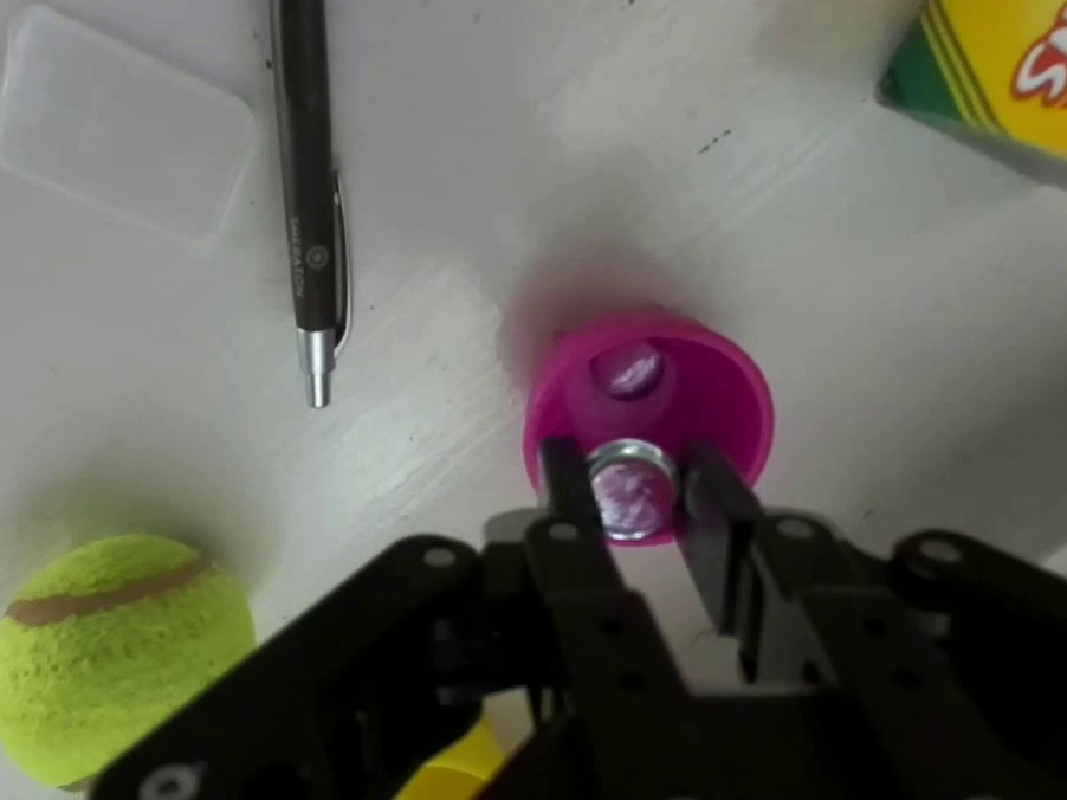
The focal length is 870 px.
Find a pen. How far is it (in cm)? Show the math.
Pixel: (306, 161)
Edge pixels: (280, 179), (338, 174)
Size in the image = √((338 - 280)² + (179 - 174)²) = 58 px
Actual size ≈ 1.3 cm
Distance = focal length × actual size / size in the image = 870 × 1.3 / 58 = 19.5 cm
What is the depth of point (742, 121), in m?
0.205
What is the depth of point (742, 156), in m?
0.208
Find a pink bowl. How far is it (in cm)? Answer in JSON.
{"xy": [743, 402], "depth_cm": 19.6}
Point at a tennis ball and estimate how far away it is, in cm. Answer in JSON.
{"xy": [117, 652], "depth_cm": 19.2}
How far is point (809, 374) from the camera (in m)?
0.236
